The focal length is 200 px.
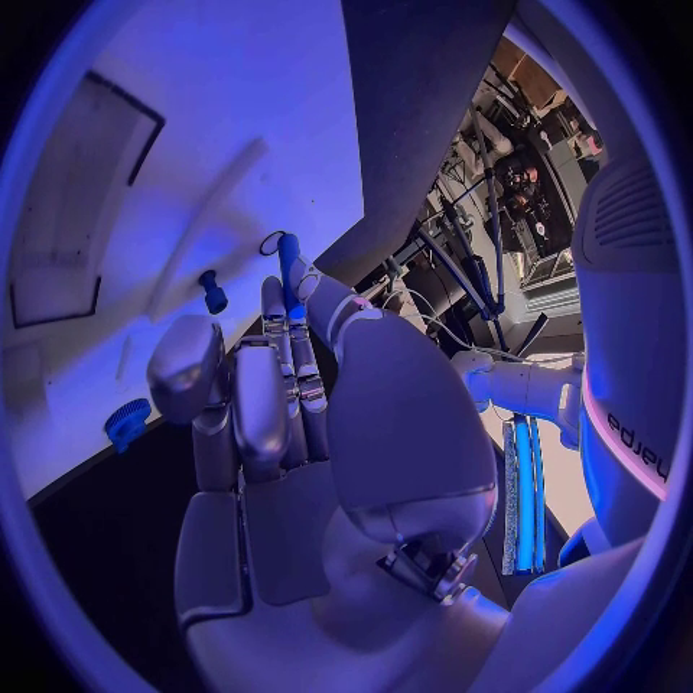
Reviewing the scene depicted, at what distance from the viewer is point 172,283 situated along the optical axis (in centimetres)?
8.3

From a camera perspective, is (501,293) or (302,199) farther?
(501,293)

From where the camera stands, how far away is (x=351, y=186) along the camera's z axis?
0.145 m

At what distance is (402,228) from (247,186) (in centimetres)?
39.9

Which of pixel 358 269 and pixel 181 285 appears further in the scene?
pixel 358 269

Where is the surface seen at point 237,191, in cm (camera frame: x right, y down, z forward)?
(-5.0, -6.0, 7.5)

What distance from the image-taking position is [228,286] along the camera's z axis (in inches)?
5.15

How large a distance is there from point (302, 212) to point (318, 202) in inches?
0.58

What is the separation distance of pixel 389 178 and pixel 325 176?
103 mm

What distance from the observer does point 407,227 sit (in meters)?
0.421

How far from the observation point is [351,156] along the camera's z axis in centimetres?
11.2

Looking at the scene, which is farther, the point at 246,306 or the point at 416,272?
the point at 416,272

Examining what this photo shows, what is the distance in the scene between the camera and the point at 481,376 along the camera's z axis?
364 millimetres

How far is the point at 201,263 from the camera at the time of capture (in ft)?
0.298

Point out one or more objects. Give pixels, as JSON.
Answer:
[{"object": "blue peg", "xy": [289, 273]}, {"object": "board", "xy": [218, 132]}, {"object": "gear", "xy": [126, 425]}]

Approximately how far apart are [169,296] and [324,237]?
149 mm

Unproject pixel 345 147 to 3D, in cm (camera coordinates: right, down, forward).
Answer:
(0.3, -10.3, 10.1)

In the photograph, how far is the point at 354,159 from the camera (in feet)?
0.380
